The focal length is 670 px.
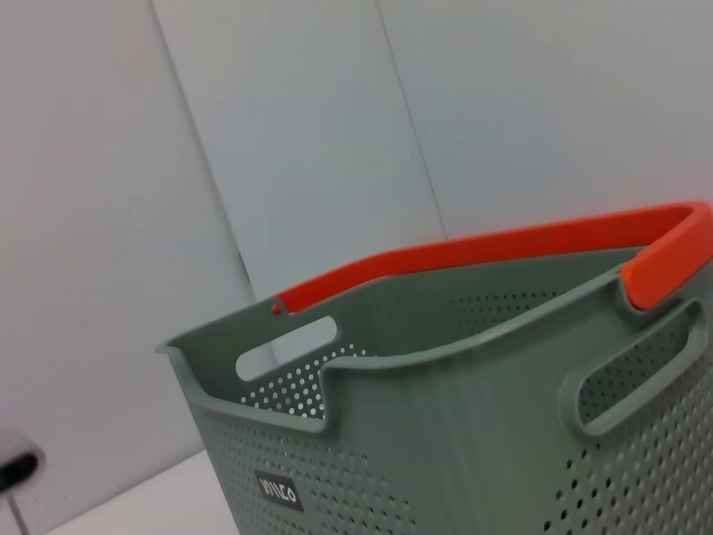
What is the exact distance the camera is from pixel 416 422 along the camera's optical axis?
29.3 centimetres

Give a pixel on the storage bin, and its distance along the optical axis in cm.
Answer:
(446, 425), 28.7 cm

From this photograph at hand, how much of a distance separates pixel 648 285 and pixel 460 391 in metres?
0.12

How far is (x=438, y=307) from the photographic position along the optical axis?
0.63m

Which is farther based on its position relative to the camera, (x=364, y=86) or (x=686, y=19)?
(x=364, y=86)

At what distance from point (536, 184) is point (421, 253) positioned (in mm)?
143

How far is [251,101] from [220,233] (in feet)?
0.69

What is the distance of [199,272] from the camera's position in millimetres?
910

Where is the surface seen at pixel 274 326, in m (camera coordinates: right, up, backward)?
(-0.082, -0.053, -0.625)

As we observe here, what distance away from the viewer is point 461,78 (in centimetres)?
55.0

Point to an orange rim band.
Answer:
(500, 252)

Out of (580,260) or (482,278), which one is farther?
(482,278)

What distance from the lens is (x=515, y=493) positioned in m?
0.29

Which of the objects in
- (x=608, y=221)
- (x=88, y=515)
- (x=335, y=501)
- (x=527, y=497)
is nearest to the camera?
(x=527, y=497)

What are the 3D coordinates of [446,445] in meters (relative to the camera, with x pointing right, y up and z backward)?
(0.035, -0.075, -0.290)

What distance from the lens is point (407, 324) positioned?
66.6 centimetres

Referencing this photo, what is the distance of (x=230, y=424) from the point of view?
1.500ft

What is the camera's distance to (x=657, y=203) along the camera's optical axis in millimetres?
453

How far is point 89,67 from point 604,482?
0.77 meters
